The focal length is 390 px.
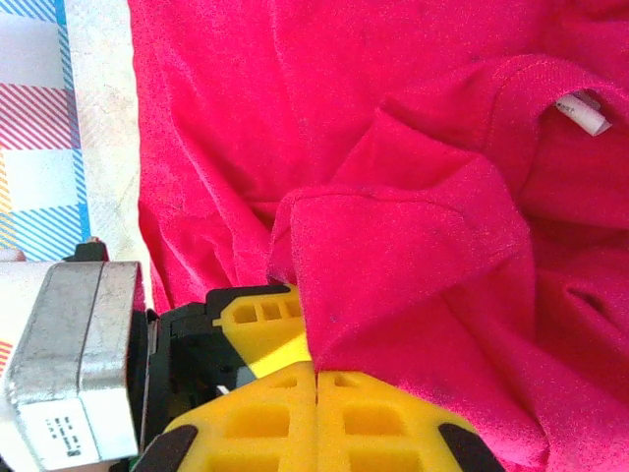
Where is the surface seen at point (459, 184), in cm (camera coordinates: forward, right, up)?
(15.5, 6.0, 2.1)

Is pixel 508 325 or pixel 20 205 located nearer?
pixel 508 325

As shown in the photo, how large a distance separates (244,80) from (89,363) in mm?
245

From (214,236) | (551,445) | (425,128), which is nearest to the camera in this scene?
(551,445)

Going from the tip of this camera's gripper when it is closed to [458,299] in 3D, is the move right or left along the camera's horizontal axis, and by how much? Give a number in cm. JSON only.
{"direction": "right", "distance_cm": 5.4}

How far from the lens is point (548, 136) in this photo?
6.41 inches

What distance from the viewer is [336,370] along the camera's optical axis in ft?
0.277

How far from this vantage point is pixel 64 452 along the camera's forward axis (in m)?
0.112

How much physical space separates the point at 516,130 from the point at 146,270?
16.68 inches

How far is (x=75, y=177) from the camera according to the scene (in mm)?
601

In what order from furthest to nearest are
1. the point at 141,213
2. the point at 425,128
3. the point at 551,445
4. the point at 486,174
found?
1. the point at 141,213
2. the point at 425,128
3. the point at 486,174
4. the point at 551,445

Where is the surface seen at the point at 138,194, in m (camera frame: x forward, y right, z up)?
(0.445, -0.199, 0.050)

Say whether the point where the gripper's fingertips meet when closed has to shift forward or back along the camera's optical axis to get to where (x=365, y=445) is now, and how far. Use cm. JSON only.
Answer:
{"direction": "back", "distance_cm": 3.4}

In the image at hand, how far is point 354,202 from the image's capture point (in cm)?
13.5

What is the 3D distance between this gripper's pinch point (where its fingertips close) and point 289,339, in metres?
0.082

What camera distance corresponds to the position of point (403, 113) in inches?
7.57

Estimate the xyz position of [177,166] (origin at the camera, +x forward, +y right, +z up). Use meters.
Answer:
(0.367, -0.126, 0.067)

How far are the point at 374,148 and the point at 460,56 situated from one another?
5.9cm

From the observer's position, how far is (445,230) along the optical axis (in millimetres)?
135

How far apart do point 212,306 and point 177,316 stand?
0.051ft

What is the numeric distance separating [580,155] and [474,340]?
90 mm

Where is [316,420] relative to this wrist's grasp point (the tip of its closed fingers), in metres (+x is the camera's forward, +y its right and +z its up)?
(-0.028, 0.000, 0.004)

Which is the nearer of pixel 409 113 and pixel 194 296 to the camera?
pixel 409 113

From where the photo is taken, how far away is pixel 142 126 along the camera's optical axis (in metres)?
0.405

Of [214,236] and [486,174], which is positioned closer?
[486,174]

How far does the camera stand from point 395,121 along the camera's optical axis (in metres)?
0.193

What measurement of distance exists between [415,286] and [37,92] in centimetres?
63.4
